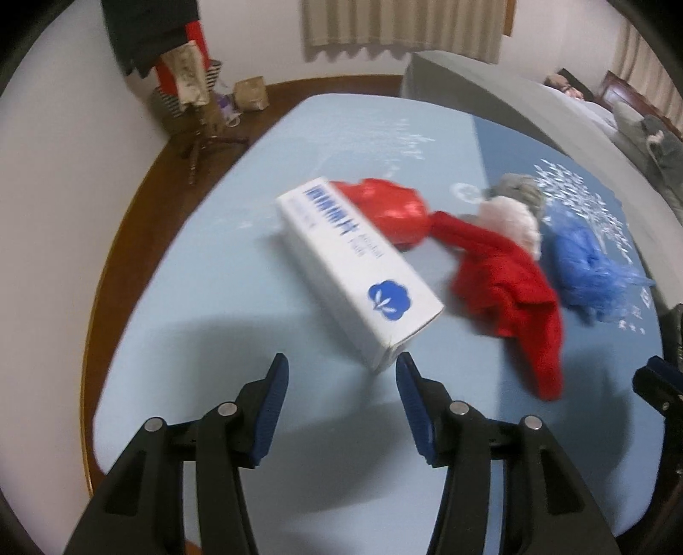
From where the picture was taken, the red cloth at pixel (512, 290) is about 129 mm away.
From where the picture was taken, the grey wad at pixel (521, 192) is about 176 mm away.
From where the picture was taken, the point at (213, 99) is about 1141 mm away.
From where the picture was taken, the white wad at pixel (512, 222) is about 147 mm away.
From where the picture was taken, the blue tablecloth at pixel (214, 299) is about 173 mm away.
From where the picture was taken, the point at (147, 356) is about 150 mm away.
